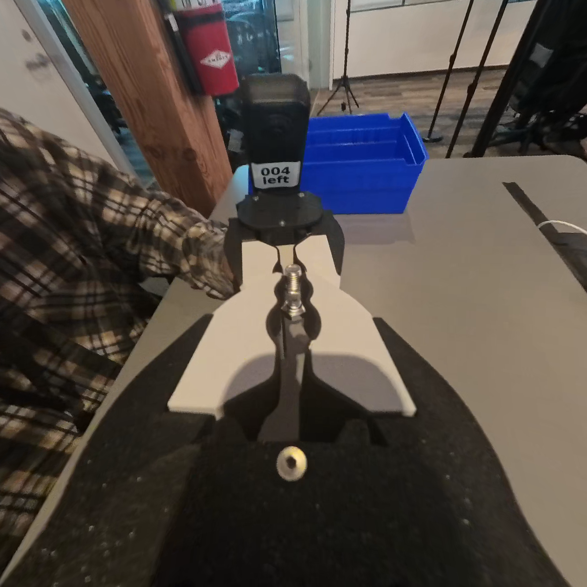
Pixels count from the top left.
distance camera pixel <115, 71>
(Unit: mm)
Roughly 541 millimeters.

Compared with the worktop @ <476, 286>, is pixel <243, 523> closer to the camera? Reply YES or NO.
YES.

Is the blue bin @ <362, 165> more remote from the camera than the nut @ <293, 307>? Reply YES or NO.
YES.

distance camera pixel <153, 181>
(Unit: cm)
Roughly 235.6 centimeters.

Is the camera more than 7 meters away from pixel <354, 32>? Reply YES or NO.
NO.

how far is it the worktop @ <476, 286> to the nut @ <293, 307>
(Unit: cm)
Roughly 32.6 centimeters.

